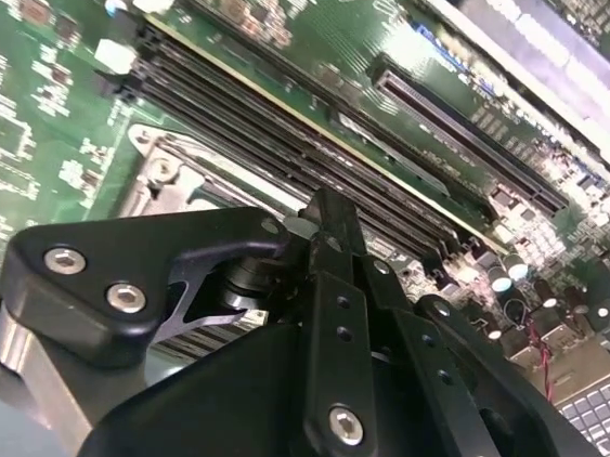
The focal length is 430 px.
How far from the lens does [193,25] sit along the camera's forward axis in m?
0.130

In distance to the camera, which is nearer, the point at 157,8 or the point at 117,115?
the point at 157,8

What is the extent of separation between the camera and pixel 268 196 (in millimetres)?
174

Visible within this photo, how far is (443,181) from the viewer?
6.52 inches

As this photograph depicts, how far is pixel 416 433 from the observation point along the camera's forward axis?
0.244 ft

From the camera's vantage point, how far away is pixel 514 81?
80 millimetres

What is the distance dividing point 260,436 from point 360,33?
12.5cm

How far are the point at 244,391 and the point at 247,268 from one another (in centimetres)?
4.2

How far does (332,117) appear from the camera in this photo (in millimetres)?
135

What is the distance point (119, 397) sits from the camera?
0.065 m

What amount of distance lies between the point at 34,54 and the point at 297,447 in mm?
155

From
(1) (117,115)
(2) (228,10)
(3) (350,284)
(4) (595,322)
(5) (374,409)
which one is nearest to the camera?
(5) (374,409)

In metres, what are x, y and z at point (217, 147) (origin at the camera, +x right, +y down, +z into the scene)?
(-0.034, -0.031, 0.164)

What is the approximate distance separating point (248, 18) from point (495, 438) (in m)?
0.135

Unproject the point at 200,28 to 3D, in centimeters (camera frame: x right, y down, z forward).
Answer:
(-3.2, -6.1, 13.2)

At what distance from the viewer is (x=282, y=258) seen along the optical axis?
0.369 feet

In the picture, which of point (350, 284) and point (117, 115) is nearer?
point (350, 284)

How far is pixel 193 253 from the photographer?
0.293 feet

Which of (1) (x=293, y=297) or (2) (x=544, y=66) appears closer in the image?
(2) (x=544, y=66)

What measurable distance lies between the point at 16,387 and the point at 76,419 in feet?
0.073

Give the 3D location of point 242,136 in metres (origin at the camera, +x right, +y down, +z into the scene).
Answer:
(-0.023, -0.034, 0.159)

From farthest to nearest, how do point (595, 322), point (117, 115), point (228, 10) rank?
point (595, 322)
point (117, 115)
point (228, 10)

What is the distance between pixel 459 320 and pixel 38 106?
162 millimetres
